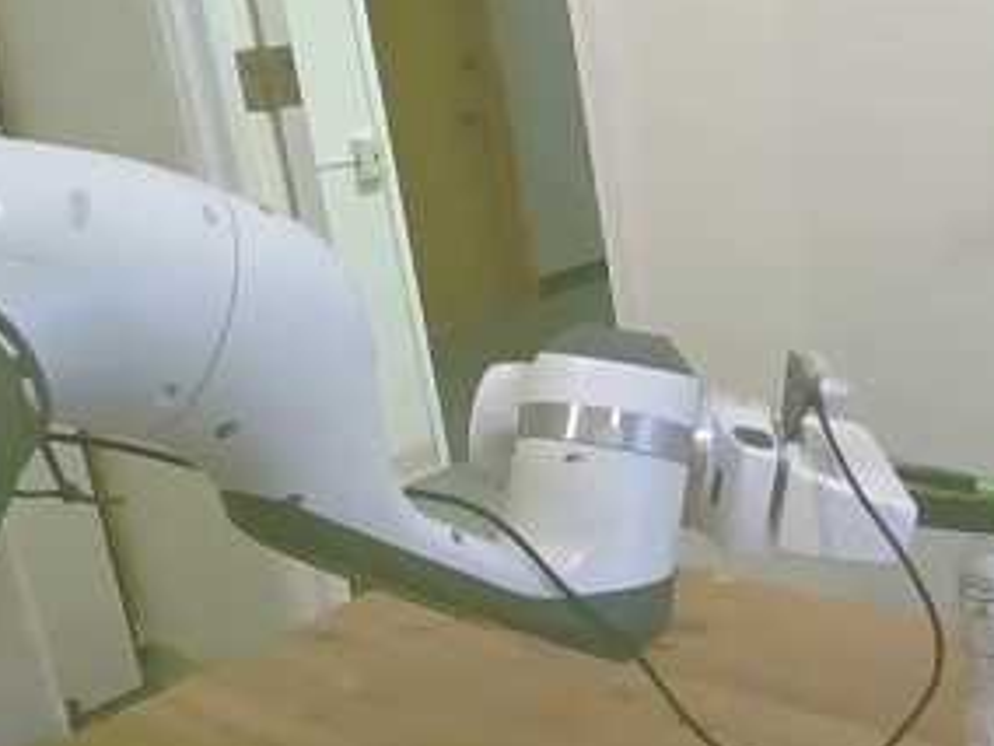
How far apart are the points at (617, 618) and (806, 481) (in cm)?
13.4
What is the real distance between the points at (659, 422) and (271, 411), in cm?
21.5
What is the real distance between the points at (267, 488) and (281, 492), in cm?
0.6
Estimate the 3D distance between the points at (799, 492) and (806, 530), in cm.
2.2
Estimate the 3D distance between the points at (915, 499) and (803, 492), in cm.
9.4
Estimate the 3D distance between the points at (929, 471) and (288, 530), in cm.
42.5
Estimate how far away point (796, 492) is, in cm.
76.3
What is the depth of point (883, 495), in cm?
75.9
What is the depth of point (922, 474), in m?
0.869
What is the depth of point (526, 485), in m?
0.725
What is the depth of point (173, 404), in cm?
55.4
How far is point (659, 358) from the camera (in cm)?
72.8
